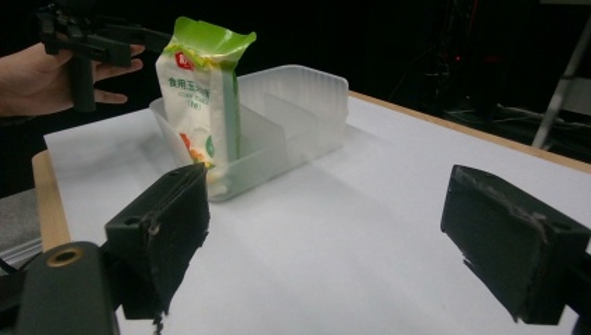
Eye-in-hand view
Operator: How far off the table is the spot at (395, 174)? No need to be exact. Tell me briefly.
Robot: It's 0.00 meters up.
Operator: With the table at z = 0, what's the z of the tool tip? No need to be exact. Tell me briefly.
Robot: The drop is 0.15 meters.
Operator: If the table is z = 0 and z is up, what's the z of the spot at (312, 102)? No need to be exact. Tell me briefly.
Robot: Its height is 0.05 meters.
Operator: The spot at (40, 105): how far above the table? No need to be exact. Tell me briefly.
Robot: It's 0.10 meters up.
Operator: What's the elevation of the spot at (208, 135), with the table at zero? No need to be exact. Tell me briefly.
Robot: It's 0.08 meters up.
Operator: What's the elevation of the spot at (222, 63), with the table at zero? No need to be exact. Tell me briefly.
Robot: It's 0.15 meters up.
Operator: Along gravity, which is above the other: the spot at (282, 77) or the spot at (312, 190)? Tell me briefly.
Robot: The spot at (282, 77) is higher.
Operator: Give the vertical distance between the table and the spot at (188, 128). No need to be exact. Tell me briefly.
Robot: It's 0.07 meters up.
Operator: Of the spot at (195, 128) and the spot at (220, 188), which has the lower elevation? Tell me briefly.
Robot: It's the spot at (220, 188).
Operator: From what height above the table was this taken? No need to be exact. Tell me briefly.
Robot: It's 0.22 meters up.
